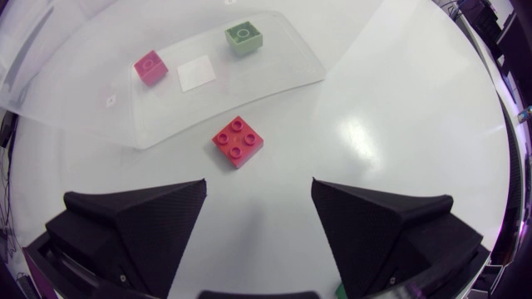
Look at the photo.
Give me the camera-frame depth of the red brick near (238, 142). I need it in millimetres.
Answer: 156 mm
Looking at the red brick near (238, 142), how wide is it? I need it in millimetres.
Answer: 32 mm
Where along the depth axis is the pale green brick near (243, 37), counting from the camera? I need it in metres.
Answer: 0.187 m
